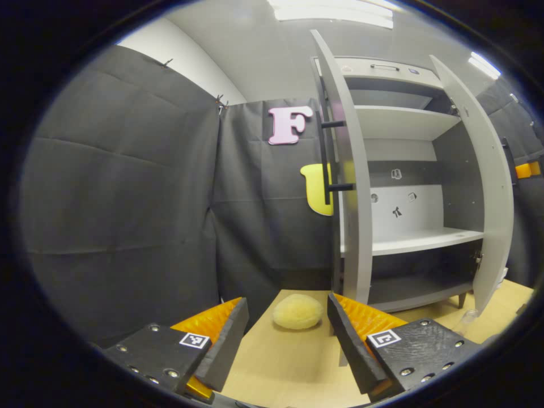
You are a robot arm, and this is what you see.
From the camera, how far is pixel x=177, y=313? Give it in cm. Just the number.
68.4

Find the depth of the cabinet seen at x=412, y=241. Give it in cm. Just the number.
44.1

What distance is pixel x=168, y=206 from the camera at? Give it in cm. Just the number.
79.6

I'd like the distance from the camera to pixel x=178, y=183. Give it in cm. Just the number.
86.9

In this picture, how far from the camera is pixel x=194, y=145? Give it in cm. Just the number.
97.1

